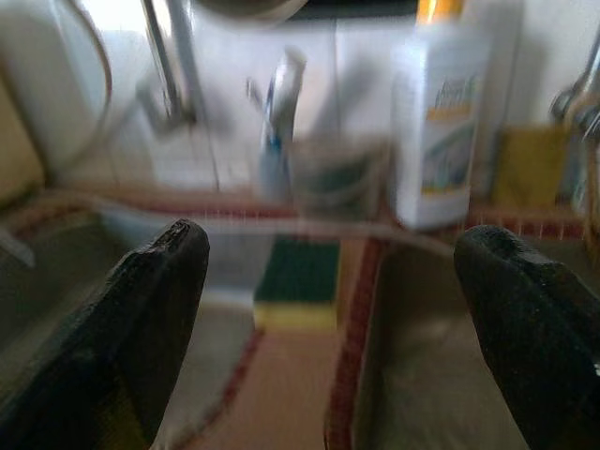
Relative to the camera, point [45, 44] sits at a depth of 543 mm.
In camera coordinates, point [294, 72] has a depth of 385 mm.
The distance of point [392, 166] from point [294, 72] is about 144 mm.
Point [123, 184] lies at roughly 629 mm from the camera.
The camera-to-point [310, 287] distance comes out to 313 mm.
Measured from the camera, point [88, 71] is 544 mm away.
